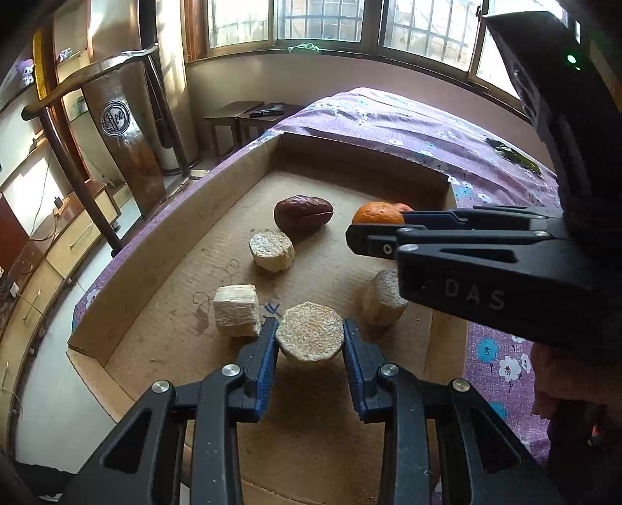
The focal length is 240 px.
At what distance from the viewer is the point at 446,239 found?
0.247ft

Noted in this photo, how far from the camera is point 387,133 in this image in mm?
370

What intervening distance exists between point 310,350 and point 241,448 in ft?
0.231

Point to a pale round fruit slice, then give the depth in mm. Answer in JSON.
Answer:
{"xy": [309, 336], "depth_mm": 105}

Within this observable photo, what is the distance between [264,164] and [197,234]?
11.3 cm

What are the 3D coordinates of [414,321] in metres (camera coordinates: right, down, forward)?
(0.072, 0.041, 0.151)

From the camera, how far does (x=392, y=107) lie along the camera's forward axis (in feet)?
1.625

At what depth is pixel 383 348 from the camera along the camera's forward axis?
0.454ft

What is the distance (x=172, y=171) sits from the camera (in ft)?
5.258

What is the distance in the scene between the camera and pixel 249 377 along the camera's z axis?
0.246 ft

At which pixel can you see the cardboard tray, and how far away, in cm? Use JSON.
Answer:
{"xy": [176, 232], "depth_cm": 16.0}

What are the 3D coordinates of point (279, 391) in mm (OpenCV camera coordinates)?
(-17, 71, 117)

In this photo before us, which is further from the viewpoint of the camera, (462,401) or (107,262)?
(107,262)

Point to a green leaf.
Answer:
(513, 155)

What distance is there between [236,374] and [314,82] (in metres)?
1.550

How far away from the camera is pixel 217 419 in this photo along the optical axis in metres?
0.054

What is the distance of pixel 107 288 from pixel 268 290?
0.112m

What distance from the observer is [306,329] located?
0.107 m

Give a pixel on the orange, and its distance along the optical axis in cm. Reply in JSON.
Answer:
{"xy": [376, 213], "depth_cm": 14.6}

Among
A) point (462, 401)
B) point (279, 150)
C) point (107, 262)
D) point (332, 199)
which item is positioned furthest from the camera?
point (107, 262)

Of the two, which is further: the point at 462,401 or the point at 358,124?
the point at 358,124
